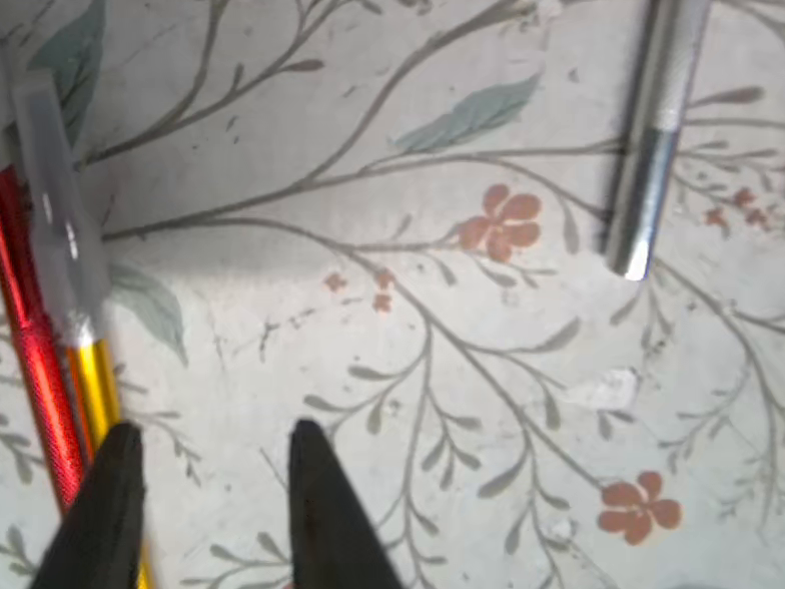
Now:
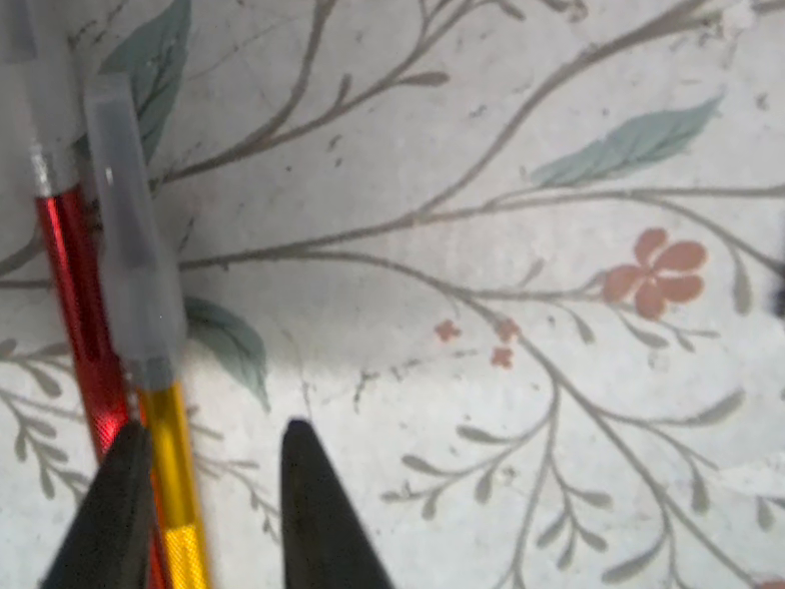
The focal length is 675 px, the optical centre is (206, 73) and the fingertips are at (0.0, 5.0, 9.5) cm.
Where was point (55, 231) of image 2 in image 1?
out of view
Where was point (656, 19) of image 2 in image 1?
[486, 10]
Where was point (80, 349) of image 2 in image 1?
[16, 318]
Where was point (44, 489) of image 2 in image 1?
out of view
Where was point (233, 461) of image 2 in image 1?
[157, 412]
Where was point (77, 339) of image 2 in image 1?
[13, 309]
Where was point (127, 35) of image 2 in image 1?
[51, 35]
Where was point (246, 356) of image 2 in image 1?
[165, 315]
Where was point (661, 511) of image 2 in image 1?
[522, 429]
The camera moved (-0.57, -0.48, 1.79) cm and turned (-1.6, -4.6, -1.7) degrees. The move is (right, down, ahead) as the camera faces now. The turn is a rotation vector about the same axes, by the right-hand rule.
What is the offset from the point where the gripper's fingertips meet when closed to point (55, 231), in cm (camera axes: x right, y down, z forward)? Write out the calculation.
In image 1: out of view, so can't triangulate
Estimated depth ~ 10.4 cm
Right of the camera = (x - centre x) * depth / focal length = (55 - 206) * 10.4 / 675 = -2.3 cm
Down from the camera = (y - centre y) * depth / focal length = (231 - 73) * 10.4 / 675 = 2.4 cm
From the fingertips = (right, down, depth) - fingertips = (-2.3, 2.4, 10.4) - (0.0, 5.0, 9.5) = (-2.3, -2.6, 0.9) cm
Between the fingers? no
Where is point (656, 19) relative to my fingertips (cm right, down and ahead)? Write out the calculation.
In image 1: (486, 10)
Lens distortion: small
With the camera's turn undone = (486, 10) rotated by (1.6, 4.6, 1.7) degrees = (555, -2)
Disparity in x = 555 - 656 = -101 px
Pixels from centre = 555 - 206 = 349 px
Depth = (focal length * move right - pixels from centre * move ahead) / disparity = (675 * (-0.57) - 349 * 1.79) / (-101) = (-384.75 - 624.71) / (-101) = -1009.46 / (-101) = 10.0 cm
Right of the camera = (x - centre x) * depth / focal length = (656 - 206) * 10.0 / 675 = 6.7 cm
Down from the camera = (y - centre y) * depth / focal length = (19 - 73) * 10.0 / 675 = -0.8 cm
From the fingertips = (right, down, depth) - fingertips = (6.7, -0.8, 10.0) - (0.0, 5.0, 9.5) = (6.7, -5.8, 0.5) cm
Between the fingers? no
